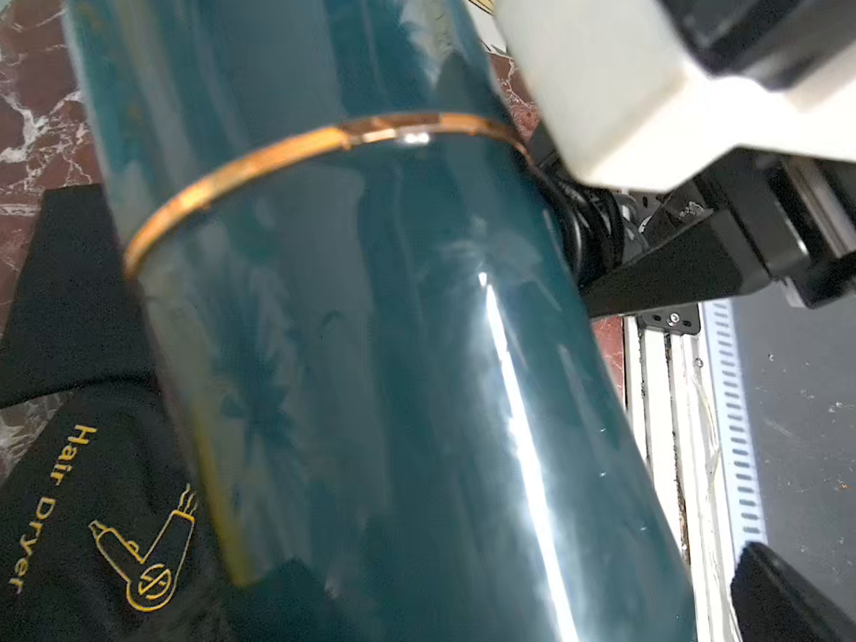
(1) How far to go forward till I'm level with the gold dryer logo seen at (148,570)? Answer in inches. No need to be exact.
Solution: 5 inches
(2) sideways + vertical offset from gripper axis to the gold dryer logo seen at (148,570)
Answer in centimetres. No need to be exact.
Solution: 22 centimetres left / 19 centimetres down
